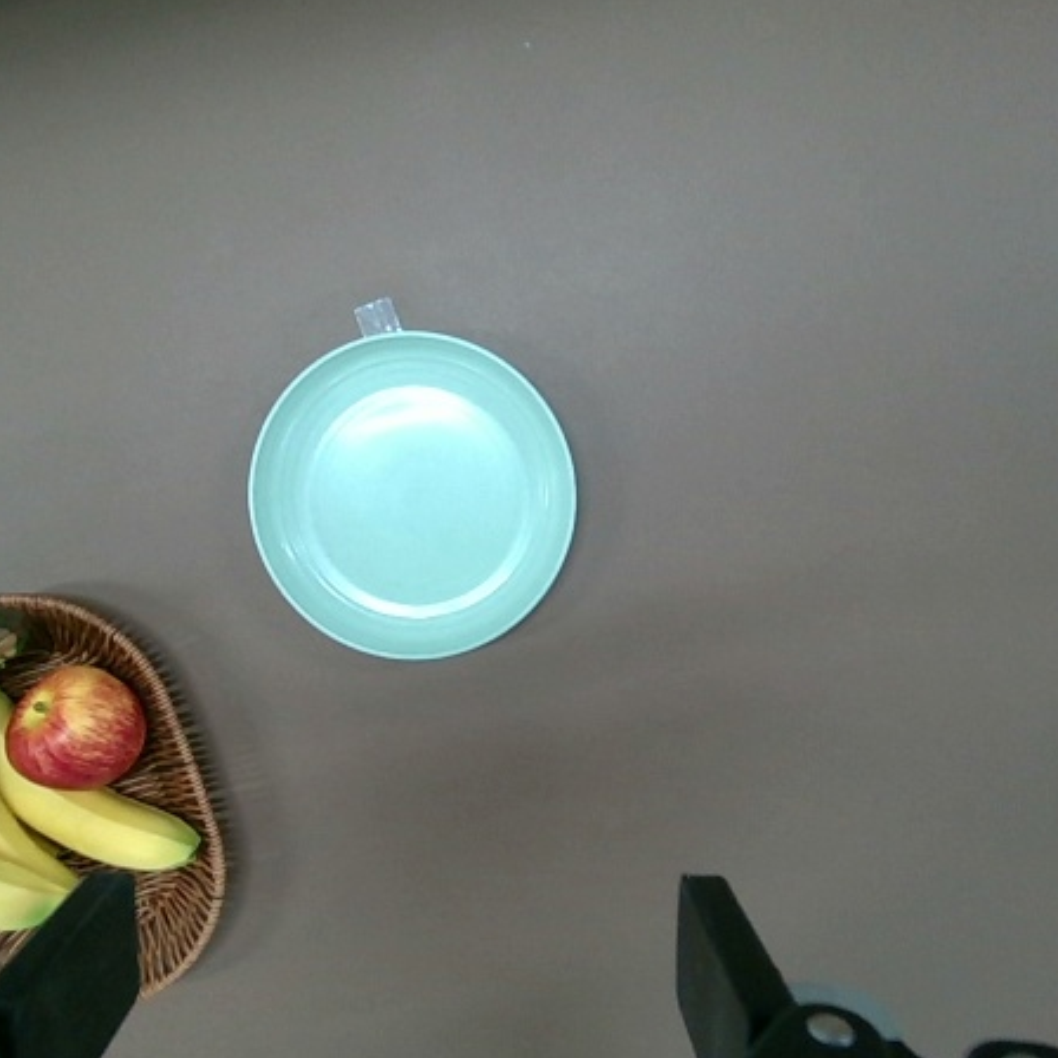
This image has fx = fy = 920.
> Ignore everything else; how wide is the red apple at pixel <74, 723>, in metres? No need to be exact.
Something like 0.08 m.
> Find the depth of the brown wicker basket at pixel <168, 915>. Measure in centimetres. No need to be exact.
The brown wicker basket at pixel <168, 915> sits about 60 cm away.
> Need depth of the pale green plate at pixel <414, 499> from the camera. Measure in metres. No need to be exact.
0.57 m or so.
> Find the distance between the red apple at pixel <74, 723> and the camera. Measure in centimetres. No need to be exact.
It's about 53 cm away.
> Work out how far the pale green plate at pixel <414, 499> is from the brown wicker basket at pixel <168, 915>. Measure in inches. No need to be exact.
roughly 13 in
